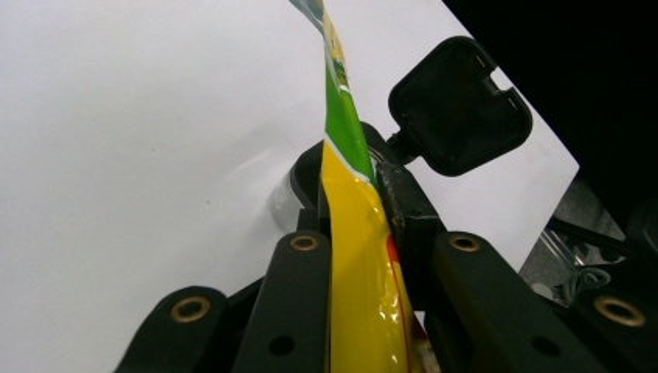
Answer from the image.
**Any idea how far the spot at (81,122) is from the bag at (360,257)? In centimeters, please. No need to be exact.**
26

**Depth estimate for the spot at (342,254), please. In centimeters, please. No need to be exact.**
8

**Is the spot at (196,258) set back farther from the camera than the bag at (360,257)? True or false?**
True.

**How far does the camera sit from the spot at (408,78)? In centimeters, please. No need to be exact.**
21

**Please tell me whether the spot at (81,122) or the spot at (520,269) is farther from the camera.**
spot at (520,269)

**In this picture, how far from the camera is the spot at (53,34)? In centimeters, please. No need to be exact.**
25

